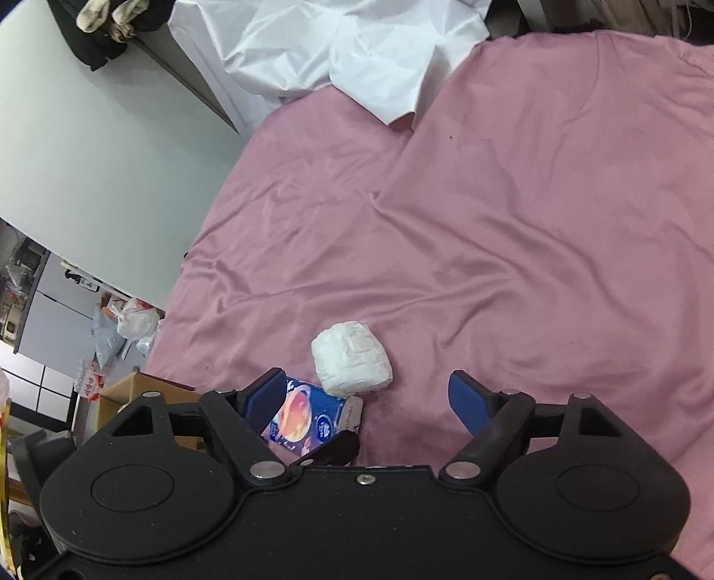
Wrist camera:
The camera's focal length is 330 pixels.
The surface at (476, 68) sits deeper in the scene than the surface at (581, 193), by 103 mm.
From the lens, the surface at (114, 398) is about 312 mm away.
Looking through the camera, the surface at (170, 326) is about 431 mm away.
